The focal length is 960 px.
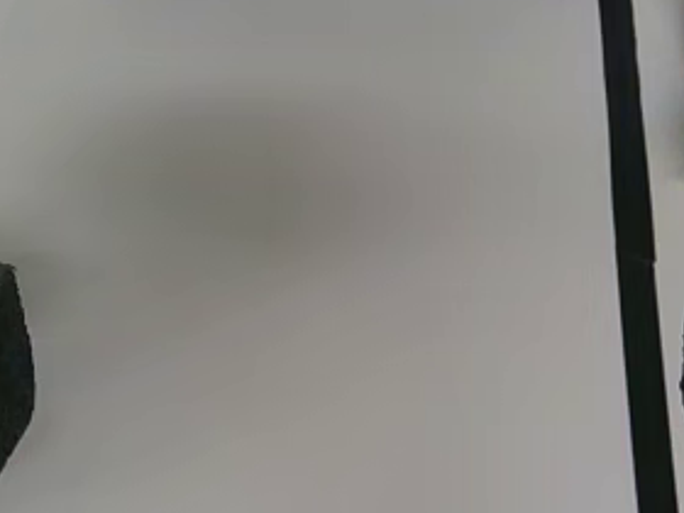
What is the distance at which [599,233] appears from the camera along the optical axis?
0.47 metres

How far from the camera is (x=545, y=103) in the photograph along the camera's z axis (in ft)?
1.64

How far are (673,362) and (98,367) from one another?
26.9cm

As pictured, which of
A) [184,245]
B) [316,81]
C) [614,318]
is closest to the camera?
[614,318]

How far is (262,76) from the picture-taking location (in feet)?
1.70

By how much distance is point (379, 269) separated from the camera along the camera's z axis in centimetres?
47.0

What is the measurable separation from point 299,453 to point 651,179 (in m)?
0.22

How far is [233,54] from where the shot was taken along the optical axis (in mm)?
526

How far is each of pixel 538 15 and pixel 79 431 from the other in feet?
1.05

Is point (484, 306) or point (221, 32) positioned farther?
point (221, 32)

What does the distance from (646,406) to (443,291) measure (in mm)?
109

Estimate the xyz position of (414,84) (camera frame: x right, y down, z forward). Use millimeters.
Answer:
(39, -92, 511)

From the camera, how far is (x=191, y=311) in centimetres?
46.8

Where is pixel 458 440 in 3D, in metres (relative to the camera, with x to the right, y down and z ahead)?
(0.053, 0.083, 0.434)

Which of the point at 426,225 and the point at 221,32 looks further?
the point at 221,32

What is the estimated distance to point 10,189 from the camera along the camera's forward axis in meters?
0.50

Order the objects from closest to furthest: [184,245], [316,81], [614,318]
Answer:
[614,318] → [184,245] → [316,81]

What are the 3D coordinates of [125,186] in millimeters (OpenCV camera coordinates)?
(-109, -36, 497)

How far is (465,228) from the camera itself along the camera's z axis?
0.48m

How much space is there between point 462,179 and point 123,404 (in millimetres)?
197

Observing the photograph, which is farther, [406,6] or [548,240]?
[406,6]

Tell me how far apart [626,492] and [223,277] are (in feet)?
0.70

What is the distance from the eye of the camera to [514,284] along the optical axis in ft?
1.52
